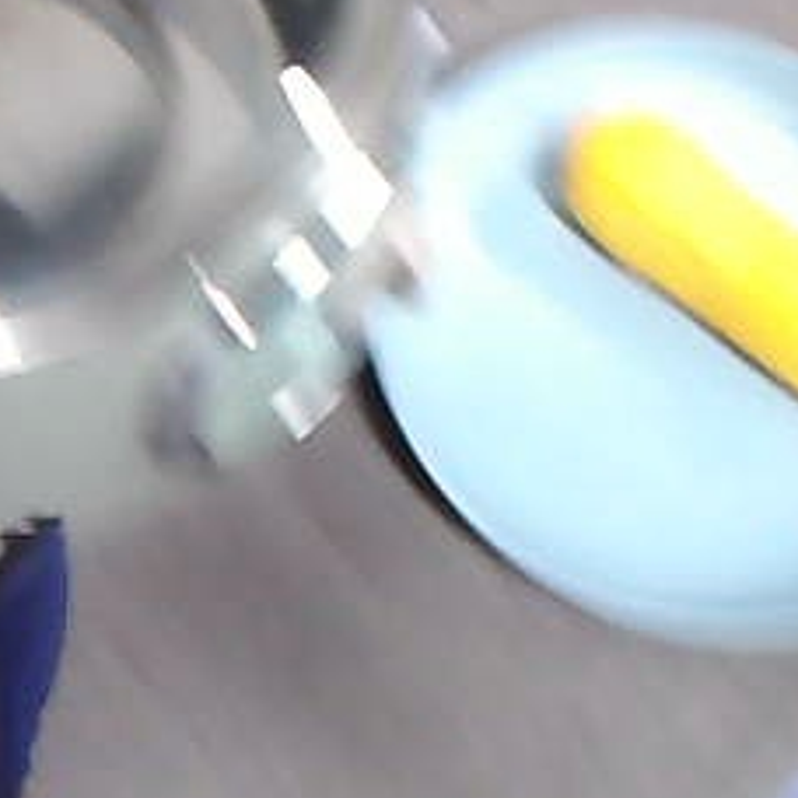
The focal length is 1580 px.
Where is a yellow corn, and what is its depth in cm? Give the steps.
Location: (645, 187)
Opposite edges: (714, 326), (794, 229)
Apparent size = sqrt((794 - 714)^2 + (326 - 229)^2) = 126 px
Physical size: about 3.7 cm
Depth = focal length * physical size / apparent size = 1580 * 3.7 / 126 = 46.4 cm
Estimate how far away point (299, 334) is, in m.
0.359
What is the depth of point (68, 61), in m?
0.445
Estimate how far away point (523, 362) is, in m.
0.453
